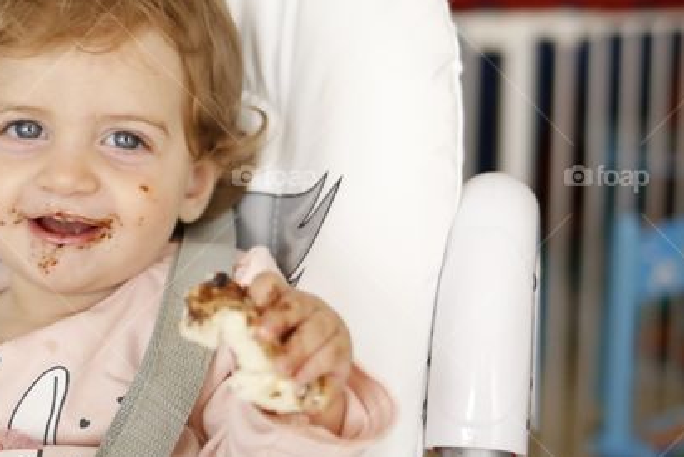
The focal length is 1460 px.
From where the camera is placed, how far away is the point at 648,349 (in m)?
3.39

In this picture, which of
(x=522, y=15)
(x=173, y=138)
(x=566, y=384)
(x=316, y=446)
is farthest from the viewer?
(x=566, y=384)

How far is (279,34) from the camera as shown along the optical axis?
1.08 m

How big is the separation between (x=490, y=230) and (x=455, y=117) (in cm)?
11

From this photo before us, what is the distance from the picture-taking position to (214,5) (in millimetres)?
1036

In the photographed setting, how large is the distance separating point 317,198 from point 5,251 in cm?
22

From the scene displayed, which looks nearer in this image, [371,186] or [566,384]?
[371,186]

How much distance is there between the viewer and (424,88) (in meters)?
0.98

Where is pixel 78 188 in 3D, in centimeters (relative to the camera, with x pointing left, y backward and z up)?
(17, -95, 3)

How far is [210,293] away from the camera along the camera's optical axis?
747 mm

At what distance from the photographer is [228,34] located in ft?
3.40

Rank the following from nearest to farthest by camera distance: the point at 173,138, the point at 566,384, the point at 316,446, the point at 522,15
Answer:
the point at 316,446 < the point at 173,138 < the point at 522,15 < the point at 566,384

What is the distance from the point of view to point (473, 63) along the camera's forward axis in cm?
268

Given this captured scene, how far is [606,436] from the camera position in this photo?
213 cm

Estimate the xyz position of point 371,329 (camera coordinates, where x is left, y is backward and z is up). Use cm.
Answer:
(-2, -93, -6)

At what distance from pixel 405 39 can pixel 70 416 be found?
0.34 meters

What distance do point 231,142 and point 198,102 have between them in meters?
0.04

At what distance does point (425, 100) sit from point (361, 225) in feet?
0.31

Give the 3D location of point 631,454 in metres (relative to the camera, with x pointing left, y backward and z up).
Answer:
(-0.41, -2.09, -0.32)

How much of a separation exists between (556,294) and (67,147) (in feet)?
8.06

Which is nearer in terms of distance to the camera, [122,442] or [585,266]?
[122,442]

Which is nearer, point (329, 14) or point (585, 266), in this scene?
point (329, 14)

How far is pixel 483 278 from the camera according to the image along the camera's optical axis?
0.88m
